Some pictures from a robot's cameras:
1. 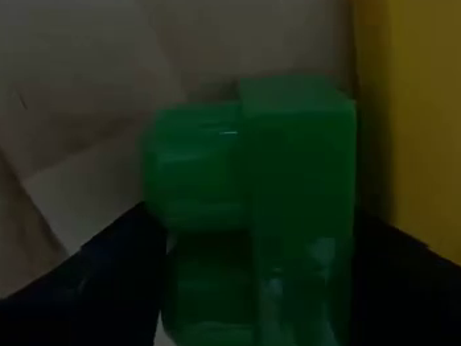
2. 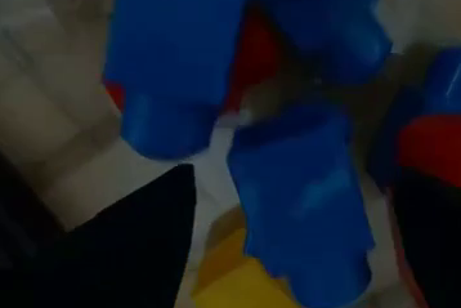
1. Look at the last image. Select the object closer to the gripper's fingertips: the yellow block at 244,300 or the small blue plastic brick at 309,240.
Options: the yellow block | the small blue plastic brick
the small blue plastic brick
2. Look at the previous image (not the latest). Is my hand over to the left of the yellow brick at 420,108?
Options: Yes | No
Yes
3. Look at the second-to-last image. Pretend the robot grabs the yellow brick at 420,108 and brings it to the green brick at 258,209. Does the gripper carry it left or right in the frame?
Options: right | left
left
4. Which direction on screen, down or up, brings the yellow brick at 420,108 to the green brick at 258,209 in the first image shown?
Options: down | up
down
